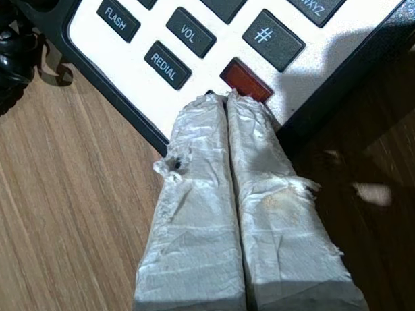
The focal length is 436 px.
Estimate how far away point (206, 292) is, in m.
0.077
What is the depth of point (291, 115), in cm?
12.1
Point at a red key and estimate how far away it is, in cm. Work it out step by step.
Pixel: (246, 79)
Edge pixels: (227, 66), (265, 100)
Size in the image = sqrt((265 - 227)**2 + (100 - 66)**2) = 51 px
Actual size ~ 1.5 cm
Distance from the camera = focal length * actual size / size in the image = 436 * 1.5 / 51 = 12.8 cm
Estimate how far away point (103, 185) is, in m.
0.198
